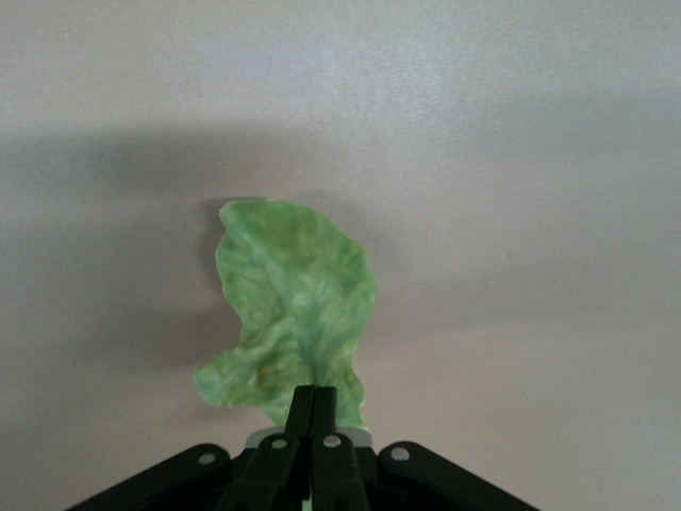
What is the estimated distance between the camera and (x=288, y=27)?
0.18m

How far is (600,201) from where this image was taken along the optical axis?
232 mm

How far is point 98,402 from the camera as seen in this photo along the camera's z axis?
23.0 centimetres

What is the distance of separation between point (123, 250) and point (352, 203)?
4.65 inches

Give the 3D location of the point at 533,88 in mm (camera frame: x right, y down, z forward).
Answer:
(97, -86, 208)

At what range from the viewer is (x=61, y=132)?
7.33 inches

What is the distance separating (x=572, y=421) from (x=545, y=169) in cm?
17.8

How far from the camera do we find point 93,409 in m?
0.23

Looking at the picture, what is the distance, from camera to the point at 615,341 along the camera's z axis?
0.27m

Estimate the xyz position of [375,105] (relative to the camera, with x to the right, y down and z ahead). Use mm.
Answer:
(16, -74, 201)

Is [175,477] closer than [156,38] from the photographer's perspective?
Yes

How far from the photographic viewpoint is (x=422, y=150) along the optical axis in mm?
210

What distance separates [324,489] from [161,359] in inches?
6.59

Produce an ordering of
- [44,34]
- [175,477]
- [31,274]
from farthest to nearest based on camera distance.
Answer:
[31,274]
[44,34]
[175,477]

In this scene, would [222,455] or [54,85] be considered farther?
[54,85]

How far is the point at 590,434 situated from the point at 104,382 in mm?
317

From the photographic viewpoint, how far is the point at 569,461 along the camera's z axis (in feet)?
0.96

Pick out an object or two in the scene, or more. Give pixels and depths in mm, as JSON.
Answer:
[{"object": "lettuce", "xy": [293, 309], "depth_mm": 163}]
